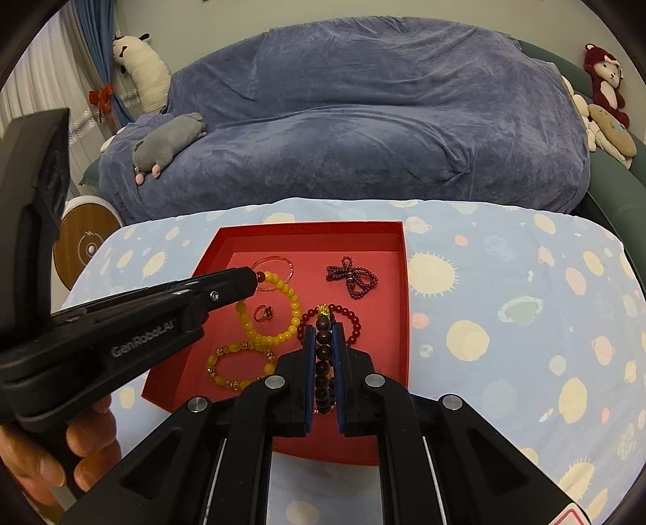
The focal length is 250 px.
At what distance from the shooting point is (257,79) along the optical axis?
950 mm

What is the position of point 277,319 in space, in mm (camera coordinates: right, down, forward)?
(-52, 53, 273)

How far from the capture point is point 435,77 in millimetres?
758

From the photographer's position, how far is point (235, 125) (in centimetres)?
108.5

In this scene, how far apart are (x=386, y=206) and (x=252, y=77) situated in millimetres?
1174

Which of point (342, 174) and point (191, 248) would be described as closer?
point (191, 248)

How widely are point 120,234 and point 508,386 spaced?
2.762 feet

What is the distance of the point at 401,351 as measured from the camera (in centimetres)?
20.7

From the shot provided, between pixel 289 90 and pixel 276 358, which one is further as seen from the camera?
pixel 289 90

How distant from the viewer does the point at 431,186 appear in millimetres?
735

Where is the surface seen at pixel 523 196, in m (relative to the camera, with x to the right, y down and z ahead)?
(0.708, -0.268, 0.649)

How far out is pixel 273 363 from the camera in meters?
0.237

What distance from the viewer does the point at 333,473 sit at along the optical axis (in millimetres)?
162

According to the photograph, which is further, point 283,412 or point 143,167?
point 143,167

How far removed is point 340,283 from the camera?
29.0 cm

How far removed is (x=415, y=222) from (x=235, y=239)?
0.255 meters

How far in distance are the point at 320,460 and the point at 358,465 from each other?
3.3 centimetres
